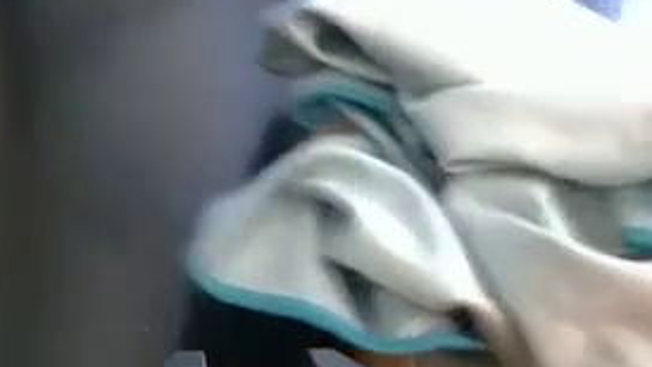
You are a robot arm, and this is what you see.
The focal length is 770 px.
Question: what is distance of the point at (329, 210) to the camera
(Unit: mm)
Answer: 289

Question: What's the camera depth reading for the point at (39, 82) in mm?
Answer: 439

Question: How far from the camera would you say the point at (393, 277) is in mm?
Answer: 266

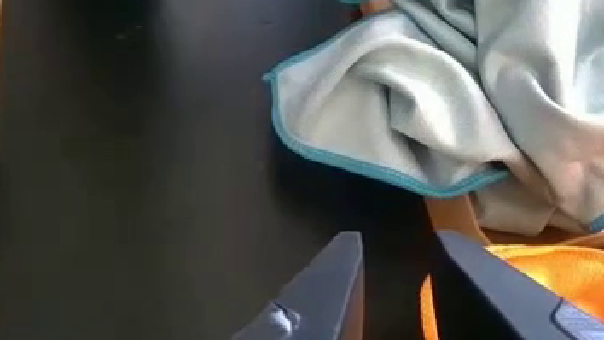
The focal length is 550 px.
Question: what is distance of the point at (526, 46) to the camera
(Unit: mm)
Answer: 257

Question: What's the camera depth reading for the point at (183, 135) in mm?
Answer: 342

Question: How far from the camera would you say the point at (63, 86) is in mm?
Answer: 351

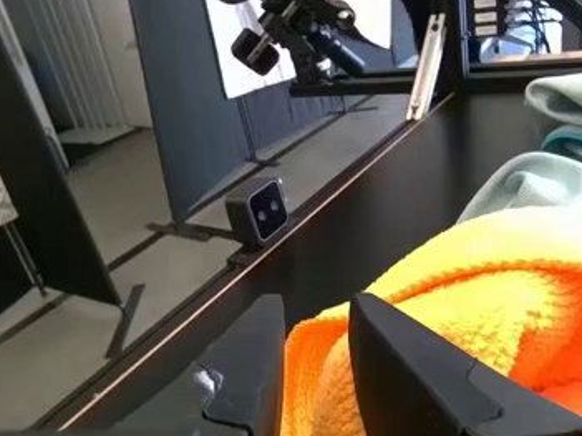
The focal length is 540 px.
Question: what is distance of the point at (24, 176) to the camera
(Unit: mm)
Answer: 1801

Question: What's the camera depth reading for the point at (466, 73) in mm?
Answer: 764

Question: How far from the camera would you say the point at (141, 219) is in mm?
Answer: 2721

